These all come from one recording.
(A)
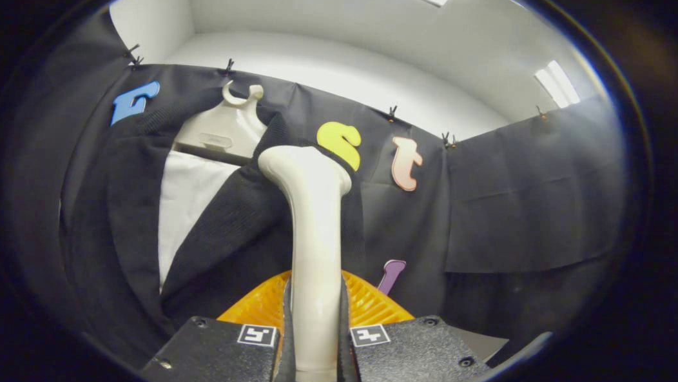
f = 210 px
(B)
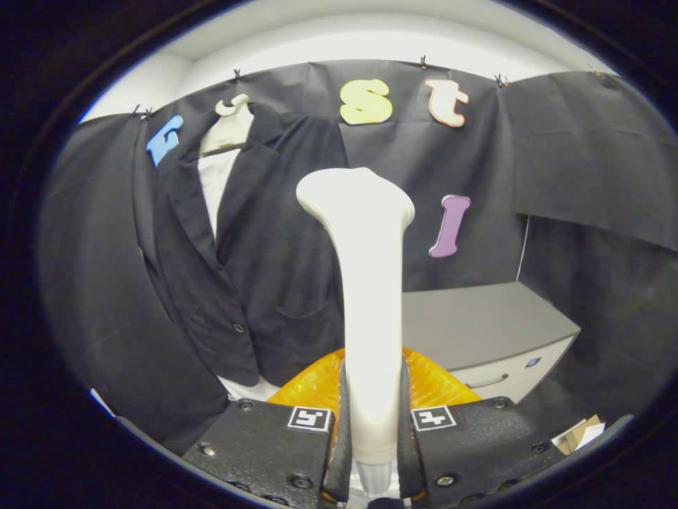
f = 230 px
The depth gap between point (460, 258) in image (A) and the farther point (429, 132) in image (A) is 42 centimeters.
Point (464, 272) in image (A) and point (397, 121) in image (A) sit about 96 centimeters from each other.
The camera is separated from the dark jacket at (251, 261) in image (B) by 37 centimeters.
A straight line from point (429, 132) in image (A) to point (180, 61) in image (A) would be 217 centimeters long.
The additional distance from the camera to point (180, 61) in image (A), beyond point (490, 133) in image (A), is 19 centimeters.
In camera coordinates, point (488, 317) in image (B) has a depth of 45 centimeters.
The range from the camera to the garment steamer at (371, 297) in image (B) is 12 centimeters.
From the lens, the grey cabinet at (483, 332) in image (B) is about 39 centimeters away.
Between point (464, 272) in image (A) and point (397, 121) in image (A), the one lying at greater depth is point (397, 121) in image (A).
